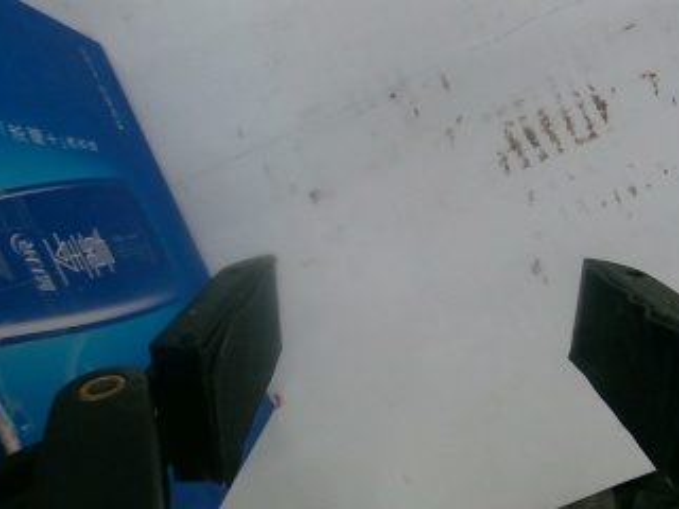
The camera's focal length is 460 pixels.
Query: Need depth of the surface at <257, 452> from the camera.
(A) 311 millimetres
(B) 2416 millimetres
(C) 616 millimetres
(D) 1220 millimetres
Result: A
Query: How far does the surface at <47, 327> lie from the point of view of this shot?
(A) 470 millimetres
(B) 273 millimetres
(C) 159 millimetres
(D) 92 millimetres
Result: C
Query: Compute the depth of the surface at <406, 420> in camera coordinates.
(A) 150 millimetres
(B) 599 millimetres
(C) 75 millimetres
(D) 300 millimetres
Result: D
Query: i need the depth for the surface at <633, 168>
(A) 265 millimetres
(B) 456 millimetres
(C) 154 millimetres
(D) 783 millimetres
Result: A
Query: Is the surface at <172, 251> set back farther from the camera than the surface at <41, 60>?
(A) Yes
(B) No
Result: A
